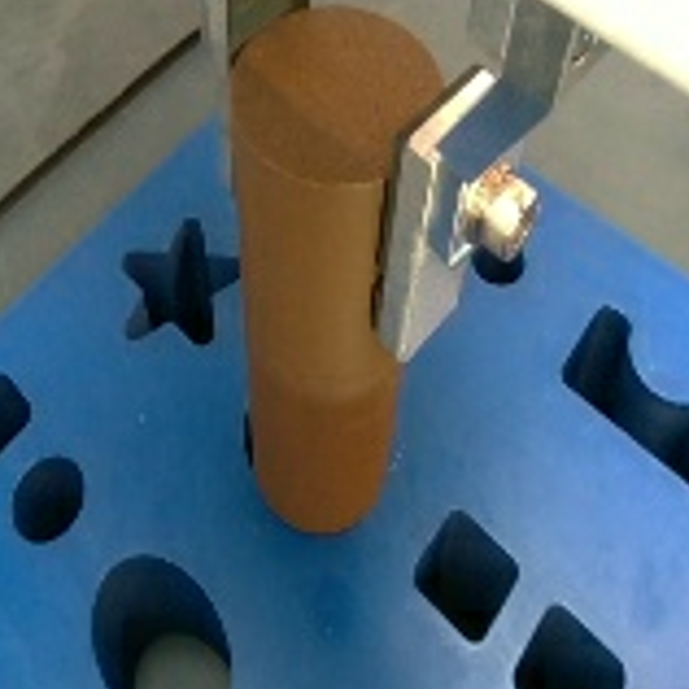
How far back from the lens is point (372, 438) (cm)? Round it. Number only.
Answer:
18
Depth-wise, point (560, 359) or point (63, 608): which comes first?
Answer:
point (63, 608)
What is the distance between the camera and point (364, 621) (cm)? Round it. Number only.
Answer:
19
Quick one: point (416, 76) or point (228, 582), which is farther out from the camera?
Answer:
point (228, 582)
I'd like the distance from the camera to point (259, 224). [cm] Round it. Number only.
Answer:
13
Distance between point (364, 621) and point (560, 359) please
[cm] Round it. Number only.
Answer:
9
